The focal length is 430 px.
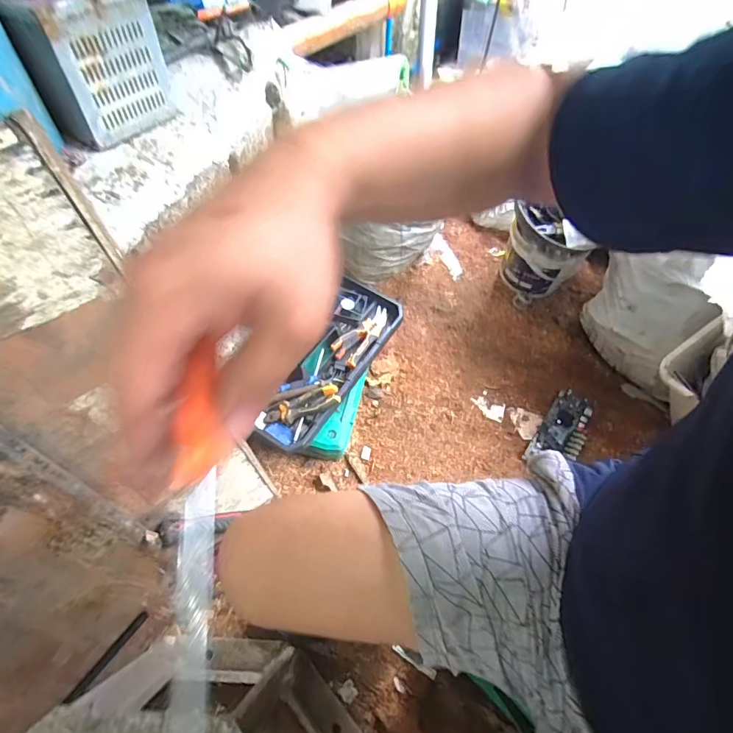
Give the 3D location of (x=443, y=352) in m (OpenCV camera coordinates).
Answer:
(0.197, -0.037, 1.093)

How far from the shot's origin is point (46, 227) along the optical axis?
1.463 ft

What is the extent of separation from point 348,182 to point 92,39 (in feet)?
1.90

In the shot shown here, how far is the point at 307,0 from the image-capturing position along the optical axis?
4.378ft

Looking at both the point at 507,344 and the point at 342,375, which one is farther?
the point at 507,344

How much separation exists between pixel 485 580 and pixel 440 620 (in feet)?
0.17

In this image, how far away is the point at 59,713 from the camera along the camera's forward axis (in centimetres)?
38.4

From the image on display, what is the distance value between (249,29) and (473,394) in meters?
0.91

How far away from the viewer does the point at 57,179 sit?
1.420 feet

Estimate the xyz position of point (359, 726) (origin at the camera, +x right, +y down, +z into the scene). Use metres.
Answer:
(-0.011, 0.568, 0.673)

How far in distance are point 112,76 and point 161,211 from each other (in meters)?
0.17

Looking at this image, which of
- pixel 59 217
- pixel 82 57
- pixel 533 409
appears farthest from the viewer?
pixel 533 409

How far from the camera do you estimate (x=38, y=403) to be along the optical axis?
1.656 ft

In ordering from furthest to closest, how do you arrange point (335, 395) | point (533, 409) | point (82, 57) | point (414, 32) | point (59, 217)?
point (414, 32) > point (533, 409) > point (335, 395) > point (82, 57) > point (59, 217)

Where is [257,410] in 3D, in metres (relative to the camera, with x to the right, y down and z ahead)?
(-0.044, 0.018, 0.171)

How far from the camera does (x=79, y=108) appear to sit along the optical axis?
0.55m

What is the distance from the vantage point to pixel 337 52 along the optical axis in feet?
5.17

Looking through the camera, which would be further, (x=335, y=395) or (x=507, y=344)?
(x=507, y=344)

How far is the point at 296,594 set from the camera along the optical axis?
13.18 inches

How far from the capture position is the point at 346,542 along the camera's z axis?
1.170 feet

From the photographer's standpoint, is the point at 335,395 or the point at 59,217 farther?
the point at 335,395

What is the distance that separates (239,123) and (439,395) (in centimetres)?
69.1

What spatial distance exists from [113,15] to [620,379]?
45.92 inches
